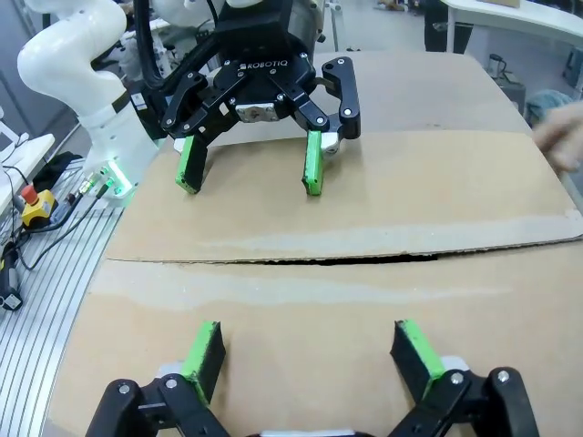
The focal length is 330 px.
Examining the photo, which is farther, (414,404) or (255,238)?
(255,238)

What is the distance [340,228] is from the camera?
203 mm

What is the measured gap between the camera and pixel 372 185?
0.22 meters

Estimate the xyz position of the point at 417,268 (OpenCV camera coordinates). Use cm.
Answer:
(6.4, 2.2, 15.8)

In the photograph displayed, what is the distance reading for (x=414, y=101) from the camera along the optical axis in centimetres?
47.6

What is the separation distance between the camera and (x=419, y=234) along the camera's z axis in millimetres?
174

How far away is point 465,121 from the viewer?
42.6 cm

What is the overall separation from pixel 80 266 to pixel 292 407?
580 mm

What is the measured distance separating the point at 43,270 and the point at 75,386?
0.58m

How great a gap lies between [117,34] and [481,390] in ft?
2.39

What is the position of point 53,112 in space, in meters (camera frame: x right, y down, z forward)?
(-2.369, -1.122, 2.508)

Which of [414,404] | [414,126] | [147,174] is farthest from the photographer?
[414,126]

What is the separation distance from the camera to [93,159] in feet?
1.94

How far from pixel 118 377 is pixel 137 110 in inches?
77.10

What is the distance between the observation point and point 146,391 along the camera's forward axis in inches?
3.84

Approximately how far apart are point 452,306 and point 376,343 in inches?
1.62

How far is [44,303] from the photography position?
19.29 inches

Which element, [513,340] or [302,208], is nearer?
[513,340]

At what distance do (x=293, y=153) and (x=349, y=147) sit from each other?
0.145 feet

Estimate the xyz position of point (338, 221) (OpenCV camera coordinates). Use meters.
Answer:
(0.029, -0.002, 0.205)

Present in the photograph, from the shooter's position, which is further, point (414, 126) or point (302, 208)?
point (414, 126)

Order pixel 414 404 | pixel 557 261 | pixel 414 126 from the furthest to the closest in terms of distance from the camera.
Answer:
pixel 414 126, pixel 557 261, pixel 414 404

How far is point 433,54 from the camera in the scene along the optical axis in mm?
608
